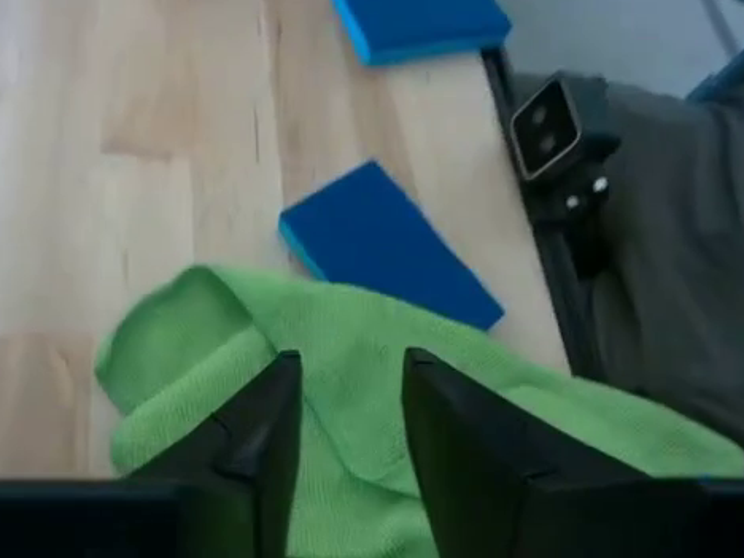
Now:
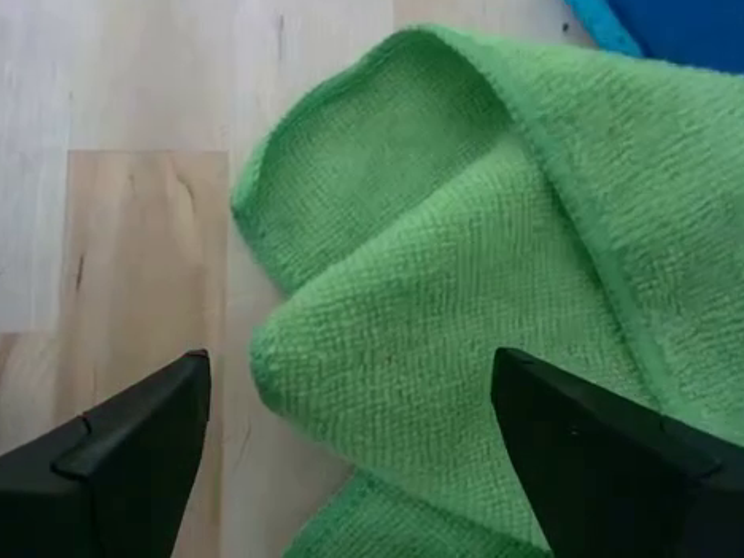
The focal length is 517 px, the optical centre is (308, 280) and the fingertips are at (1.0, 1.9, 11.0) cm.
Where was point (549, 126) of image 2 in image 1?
[268, 316]
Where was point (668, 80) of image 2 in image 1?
[324, 290]
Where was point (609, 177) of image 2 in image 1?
[299, 340]
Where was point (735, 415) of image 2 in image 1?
[379, 463]
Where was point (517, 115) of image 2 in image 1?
[252, 311]
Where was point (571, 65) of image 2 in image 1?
[277, 286]
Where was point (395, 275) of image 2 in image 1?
[193, 394]
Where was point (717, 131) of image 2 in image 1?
[348, 315]
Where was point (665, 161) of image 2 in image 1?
[324, 331]
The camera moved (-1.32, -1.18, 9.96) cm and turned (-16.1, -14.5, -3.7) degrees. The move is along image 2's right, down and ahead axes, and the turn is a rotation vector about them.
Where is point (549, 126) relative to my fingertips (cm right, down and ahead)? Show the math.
Same point in image 1: (268, 316)
Lens distortion: small
Corrected for the turn = (268, 316) rotated by (16.1, 14.5, 3.7) degrees = (404, 169)
Parallax in x = 404 - 549 = -145 px
Pixels from centre = 404 - 308 = 96 px
Depth = (focal length * move right - pixels from centre * move ahead) / parallax = (517 * (-1.32) - 96 * 9.96) / (-145) = (-682.44 - 956.16) / (-145) = -1638.6 / (-145) = 11.3 cm
Right of the camera = (x - centre x) * depth / focal length = (549 - 308) * 11.3 / 517 = 5.3 cm
Down from the camera = (y - centre y) * depth / focal length = (126 - 280) * 11.3 / 517 = -3.4 cm
Offset = (right, down, depth) - fingertips = (5.3, -3.4, 11.3) - (1.0, 1.9, 11.0) = (4.3, -5.3, 0.3) cm
Would the fingertips close on that exact spot? no
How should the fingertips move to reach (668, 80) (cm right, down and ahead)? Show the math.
Same point in image 1: (324, 290)
Lens distortion: small
Corrected for the turn = (324, 290) rotated by (16.1, 14.5, 3.7) degrees = (467, 144)
Parallax in x = 467 - 668 = -201 px
Pixels from centre = 467 - 308 = 159 px
Depth = (focal length * move right - pixels from centre * move ahead) / parallax = (517 * (-1.32) - 159 * 9.96) / (-201) = (-682.44 - 1583.64) / (-201) = -2266.08 / (-201) = 11.3 cm
Right of the camera = (x - centre x) * depth / focal length = (668 - 308) * 11.3 / 517 = 7.9 cm
Down from the camera = (y - centre y) * depth / focal length = (80 - 280) * 11.3 / 517 = -4.4 cm
Offset = (right, down, depth) - fingertips = (7.9, -4.4, 11.3) - (1.0, 1.9, 11.0) = (6.9, -6.3, 0.3) cm
Would the fingertips close on that exact spot? no
